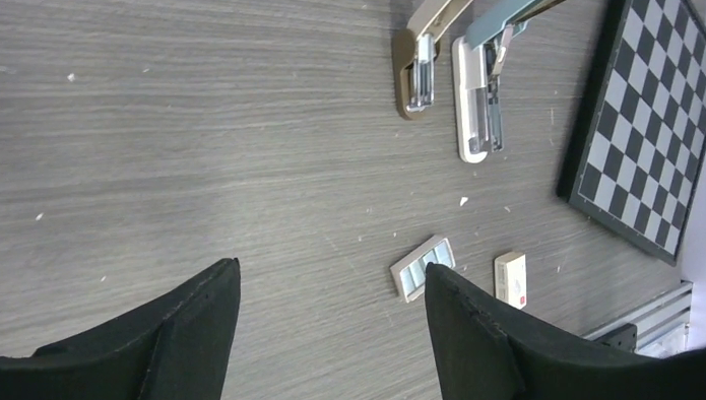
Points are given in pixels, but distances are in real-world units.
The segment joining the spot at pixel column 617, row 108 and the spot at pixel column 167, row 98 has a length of 0.473 m.
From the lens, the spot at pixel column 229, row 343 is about 0.126 m away.
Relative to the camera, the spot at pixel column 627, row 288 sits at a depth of 0.606 m.
